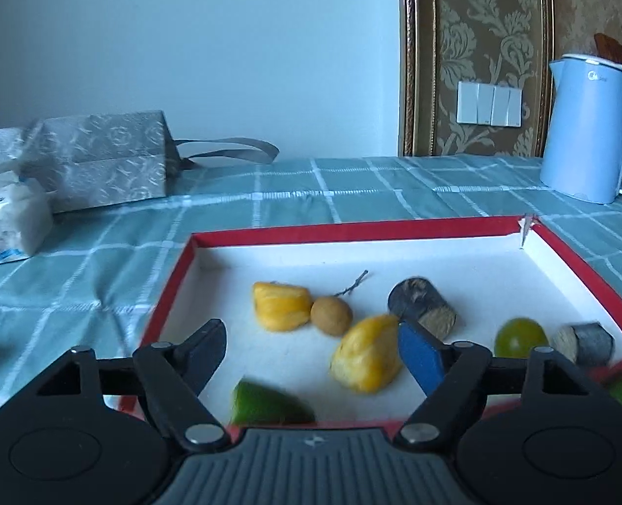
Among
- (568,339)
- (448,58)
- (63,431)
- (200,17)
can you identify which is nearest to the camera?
(63,431)

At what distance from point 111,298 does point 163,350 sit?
214mm

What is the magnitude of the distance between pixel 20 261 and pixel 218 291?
0.259 m

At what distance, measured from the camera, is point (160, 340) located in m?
0.205

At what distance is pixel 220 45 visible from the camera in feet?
1.987

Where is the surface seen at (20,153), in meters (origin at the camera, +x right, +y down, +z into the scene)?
(-0.393, -0.129, 0.367)

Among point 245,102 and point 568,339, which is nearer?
point 568,339

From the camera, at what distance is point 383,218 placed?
40.1 cm

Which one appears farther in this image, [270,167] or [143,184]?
[270,167]

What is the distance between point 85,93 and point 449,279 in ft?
2.464

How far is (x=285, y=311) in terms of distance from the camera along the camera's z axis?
23.0cm

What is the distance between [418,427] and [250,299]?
21.8 cm

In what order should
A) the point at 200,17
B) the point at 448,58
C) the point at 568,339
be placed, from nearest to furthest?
the point at 568,339, the point at 200,17, the point at 448,58

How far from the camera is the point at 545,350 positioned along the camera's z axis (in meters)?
0.088

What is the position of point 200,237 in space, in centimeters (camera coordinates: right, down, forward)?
(-9.3, -1.2, 30.0)

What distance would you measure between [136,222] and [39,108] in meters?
0.520

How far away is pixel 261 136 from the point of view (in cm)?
69.6

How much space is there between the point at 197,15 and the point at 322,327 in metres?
0.645

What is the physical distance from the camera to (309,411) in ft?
0.524

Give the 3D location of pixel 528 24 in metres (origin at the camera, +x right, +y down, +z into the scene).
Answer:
(0.490, -0.506, 0.598)

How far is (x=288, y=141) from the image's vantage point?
70.7cm

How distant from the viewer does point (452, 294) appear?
10.56 inches

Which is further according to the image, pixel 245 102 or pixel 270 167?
pixel 245 102
